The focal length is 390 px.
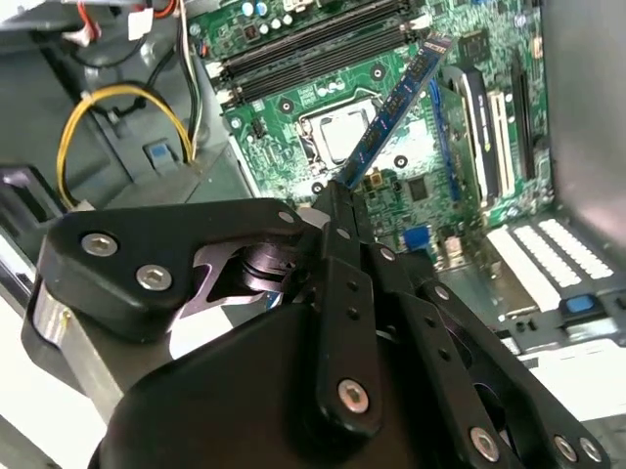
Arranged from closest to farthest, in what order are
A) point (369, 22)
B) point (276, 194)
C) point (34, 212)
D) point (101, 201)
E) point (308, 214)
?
point (308, 214), point (34, 212), point (369, 22), point (101, 201), point (276, 194)

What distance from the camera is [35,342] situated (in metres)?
0.084

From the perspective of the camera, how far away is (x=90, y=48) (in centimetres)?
29.4

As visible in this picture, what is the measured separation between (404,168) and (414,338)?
0.263 metres

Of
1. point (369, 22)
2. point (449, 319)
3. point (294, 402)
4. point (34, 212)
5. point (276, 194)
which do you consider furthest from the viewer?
point (276, 194)

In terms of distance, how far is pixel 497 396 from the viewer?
9.8cm

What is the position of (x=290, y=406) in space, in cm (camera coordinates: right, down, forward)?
(-0.4, 3.0, 6.6)

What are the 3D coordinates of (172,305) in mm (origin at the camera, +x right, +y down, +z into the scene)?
(-26, 14, 73)

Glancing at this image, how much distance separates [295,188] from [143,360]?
0.278m

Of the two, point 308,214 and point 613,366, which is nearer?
point 308,214

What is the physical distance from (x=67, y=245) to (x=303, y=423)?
5.3 cm

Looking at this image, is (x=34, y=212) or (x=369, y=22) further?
(x=369, y=22)

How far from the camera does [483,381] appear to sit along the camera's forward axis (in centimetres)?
10.3

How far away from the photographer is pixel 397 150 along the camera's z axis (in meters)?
0.325

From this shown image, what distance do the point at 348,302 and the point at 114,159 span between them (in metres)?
0.319

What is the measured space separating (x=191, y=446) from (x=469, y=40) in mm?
314

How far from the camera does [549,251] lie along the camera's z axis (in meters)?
0.307

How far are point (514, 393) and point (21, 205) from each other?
0.232m

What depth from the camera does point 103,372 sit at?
0.068 meters

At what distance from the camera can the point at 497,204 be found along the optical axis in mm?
347

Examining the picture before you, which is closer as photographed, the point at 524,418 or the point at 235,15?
the point at 524,418

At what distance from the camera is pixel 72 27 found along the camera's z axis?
0.231 metres

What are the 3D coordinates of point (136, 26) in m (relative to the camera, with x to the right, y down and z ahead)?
(-0.098, -0.114, 0.214)
